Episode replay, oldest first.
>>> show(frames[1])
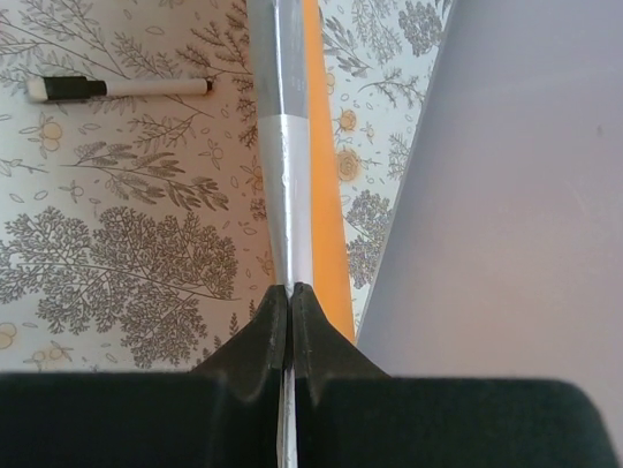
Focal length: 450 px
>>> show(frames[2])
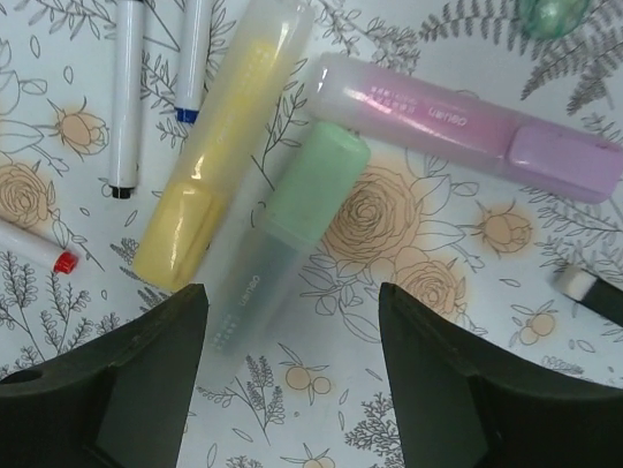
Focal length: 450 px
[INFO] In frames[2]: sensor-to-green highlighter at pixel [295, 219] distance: 166 millimetres.
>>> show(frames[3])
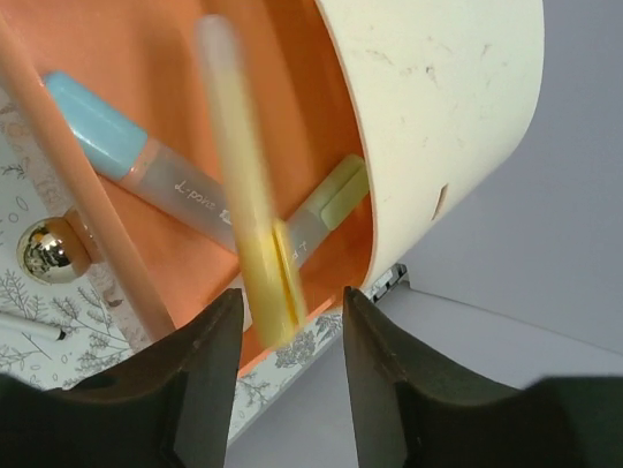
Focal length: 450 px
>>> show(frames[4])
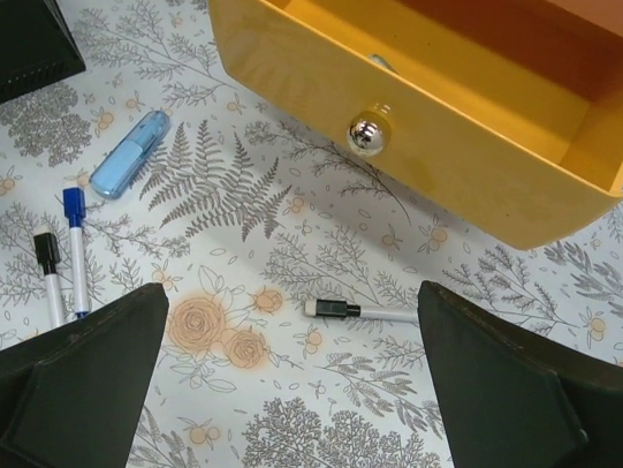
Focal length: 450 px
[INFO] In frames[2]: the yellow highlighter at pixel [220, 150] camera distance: 163 millimetres.
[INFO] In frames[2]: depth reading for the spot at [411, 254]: 186 millimetres.
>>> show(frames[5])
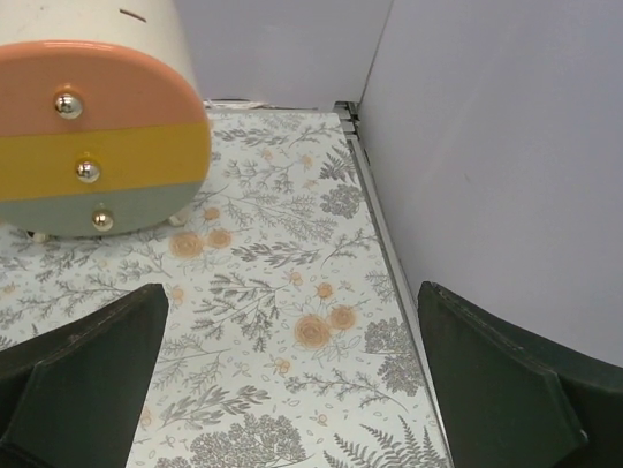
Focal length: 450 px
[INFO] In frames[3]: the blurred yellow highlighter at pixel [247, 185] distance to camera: 157 millimetres.
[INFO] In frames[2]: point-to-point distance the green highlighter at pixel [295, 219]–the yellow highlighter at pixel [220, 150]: 37 millimetres.
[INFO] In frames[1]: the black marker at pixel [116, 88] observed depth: 270 millimetres.
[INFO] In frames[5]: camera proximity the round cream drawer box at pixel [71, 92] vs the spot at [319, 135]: The round cream drawer box at pixel [71, 92].
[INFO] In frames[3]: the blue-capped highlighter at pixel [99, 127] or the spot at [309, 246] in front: The blue-capped highlighter at pixel [99, 127].
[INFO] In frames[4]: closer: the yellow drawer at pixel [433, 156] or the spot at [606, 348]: The yellow drawer at pixel [433, 156].
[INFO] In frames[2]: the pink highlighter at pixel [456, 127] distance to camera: 164 millimetres.
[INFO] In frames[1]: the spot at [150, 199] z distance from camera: 291 millimetres.
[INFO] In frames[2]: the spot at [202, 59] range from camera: 164 millimetres.
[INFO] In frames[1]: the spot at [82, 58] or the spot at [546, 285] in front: The spot at [82, 58].
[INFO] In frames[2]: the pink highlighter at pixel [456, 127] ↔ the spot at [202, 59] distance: 95 millimetres.
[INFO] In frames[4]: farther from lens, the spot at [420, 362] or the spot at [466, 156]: The spot at [420, 362].
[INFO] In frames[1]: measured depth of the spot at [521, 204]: 396 millimetres.
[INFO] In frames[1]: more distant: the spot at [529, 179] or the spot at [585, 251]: The spot at [529, 179].
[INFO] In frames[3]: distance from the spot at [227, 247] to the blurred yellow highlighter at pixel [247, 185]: 69 millimetres.
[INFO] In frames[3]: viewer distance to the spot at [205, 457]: 86 millimetres.
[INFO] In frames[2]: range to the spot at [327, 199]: 163 millimetres.
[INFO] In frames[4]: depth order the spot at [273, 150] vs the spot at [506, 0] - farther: The spot at [273, 150].
